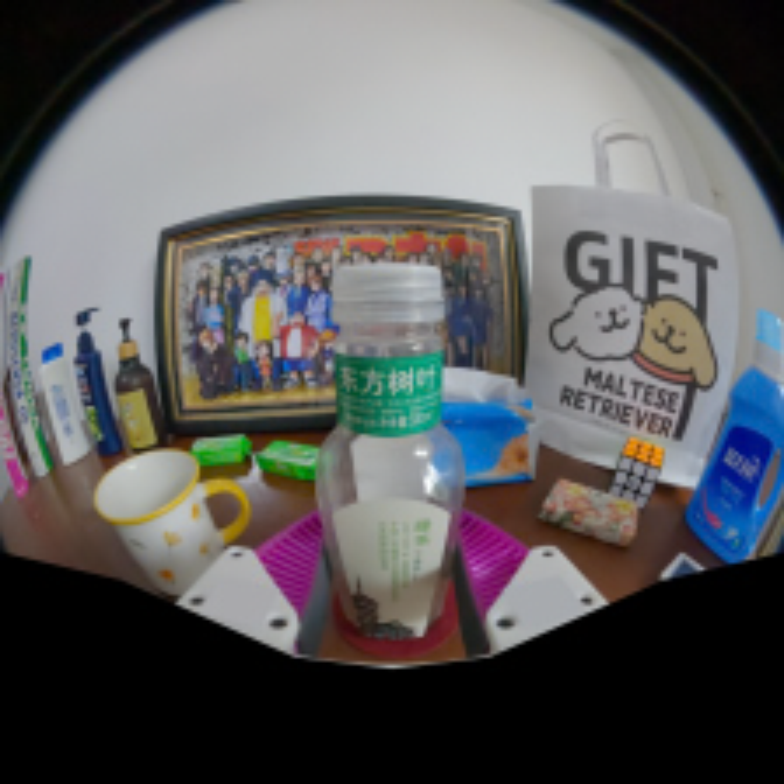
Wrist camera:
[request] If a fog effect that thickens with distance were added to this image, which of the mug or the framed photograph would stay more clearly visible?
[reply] the mug
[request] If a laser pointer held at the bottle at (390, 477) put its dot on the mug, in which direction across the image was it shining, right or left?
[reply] left
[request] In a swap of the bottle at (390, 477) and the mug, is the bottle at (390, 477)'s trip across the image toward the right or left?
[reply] left
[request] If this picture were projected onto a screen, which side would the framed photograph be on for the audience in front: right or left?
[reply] left
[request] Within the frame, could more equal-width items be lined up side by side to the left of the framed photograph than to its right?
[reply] no
